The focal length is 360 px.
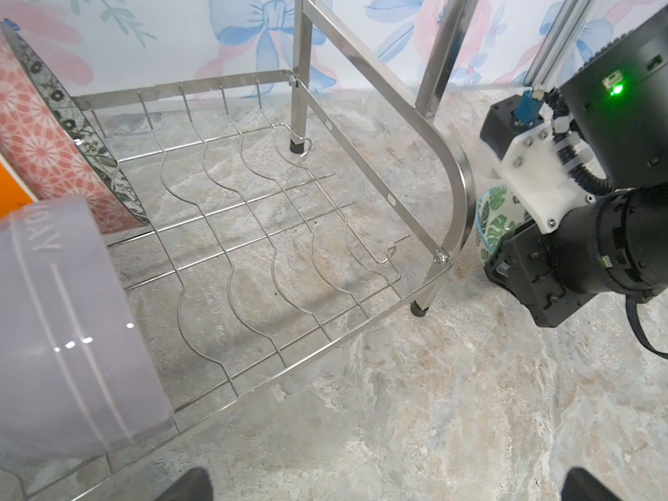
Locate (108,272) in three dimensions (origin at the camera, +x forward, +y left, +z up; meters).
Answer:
(0.157, 0.085, -0.009)

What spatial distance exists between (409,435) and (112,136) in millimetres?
392

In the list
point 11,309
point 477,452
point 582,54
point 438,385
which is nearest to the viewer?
point 11,309

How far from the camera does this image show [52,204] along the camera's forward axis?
171 mm

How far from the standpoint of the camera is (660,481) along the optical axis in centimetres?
26.7

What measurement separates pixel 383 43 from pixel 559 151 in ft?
1.240

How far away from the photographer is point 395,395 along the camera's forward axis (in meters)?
0.289

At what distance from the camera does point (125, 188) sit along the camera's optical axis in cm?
31.6

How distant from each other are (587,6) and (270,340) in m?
0.714

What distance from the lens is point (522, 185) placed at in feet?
0.797

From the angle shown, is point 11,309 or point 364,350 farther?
point 364,350

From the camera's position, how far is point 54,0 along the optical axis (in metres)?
0.391

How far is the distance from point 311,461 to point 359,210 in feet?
0.783

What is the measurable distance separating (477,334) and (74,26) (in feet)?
1.557

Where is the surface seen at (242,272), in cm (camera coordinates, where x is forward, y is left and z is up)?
(33.9, 7.7, -2.0)

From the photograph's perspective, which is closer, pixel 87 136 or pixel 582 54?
pixel 87 136

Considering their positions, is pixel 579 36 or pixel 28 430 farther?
pixel 579 36

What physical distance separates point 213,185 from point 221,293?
12.0 cm

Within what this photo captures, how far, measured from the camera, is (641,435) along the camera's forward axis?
0.946ft

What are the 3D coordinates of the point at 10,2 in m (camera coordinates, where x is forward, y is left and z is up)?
(0.382, 0.274, 0.199)

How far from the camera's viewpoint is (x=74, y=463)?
0.245 m

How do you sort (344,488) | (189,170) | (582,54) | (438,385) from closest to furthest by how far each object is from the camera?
(344,488)
(438,385)
(189,170)
(582,54)

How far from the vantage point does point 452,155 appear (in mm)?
236
